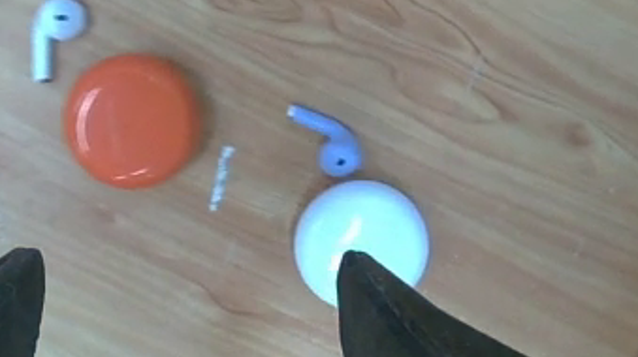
Fingertips to the white earbud seen at [61, 19], what's the distance?
Answer: About 6.0 inches
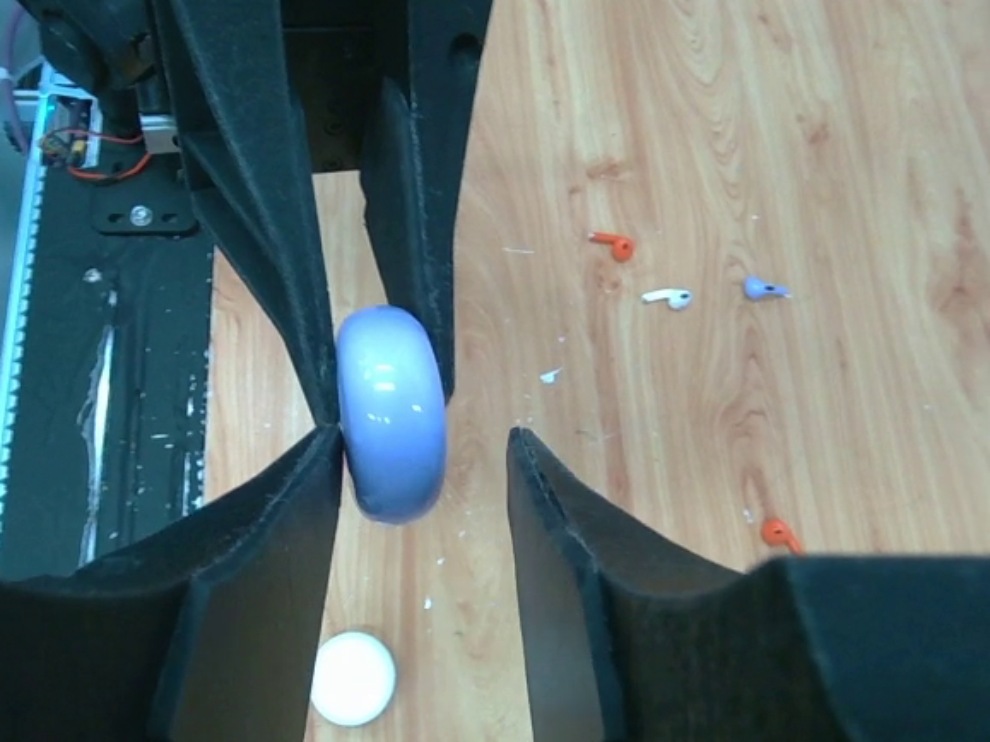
Fingertips to the white puck seen at [353, 669], what's the distance?
Answer: About 11.1 inches
